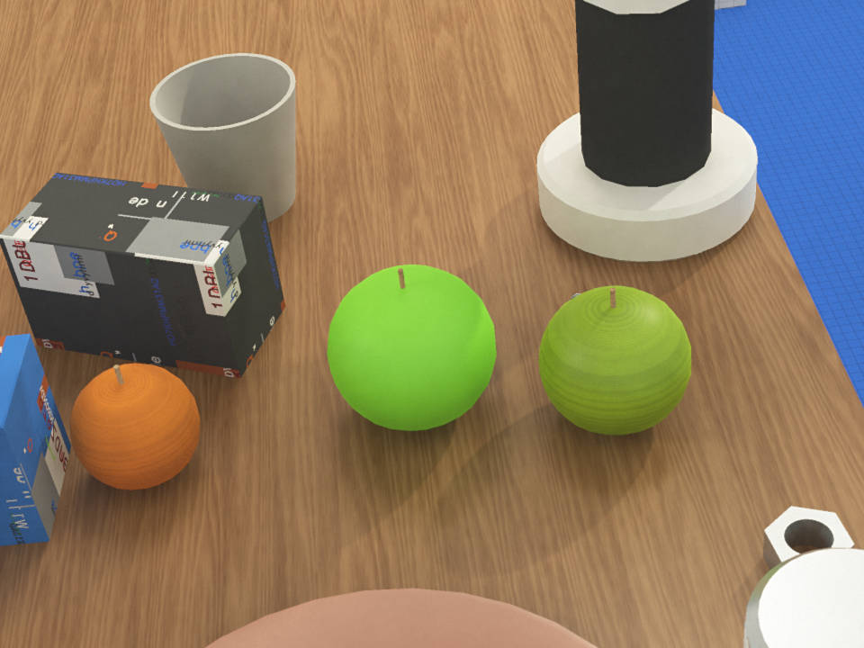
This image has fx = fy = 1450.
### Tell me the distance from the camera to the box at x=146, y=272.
about 28.5 in

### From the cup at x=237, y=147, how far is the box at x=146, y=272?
about 4.6 in

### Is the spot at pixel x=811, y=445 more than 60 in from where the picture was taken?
no

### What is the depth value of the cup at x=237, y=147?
about 31.9 in

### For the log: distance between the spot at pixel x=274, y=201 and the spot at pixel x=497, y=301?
about 6.2 in

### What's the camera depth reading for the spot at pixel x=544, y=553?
about 25.3 in

